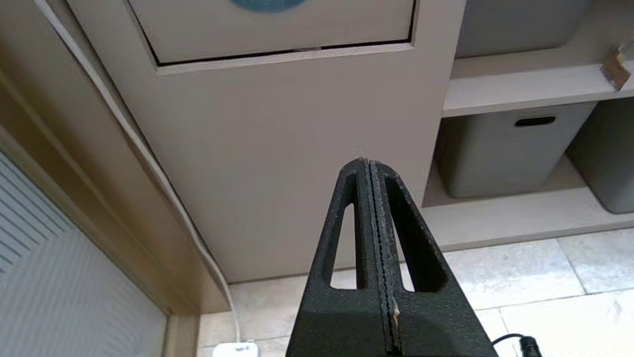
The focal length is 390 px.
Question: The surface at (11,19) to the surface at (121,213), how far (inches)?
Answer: approx 11.7 inches

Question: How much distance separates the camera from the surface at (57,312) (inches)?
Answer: Somewhere near 18.0 inches.

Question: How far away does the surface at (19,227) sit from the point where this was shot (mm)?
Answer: Approximately 423 millimetres.

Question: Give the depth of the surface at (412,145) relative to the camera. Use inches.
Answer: The camera is 23.3 inches from the surface at (412,145).

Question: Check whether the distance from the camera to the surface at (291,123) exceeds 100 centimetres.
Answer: No

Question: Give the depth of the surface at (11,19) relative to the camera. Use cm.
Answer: 36.3 centimetres or so.

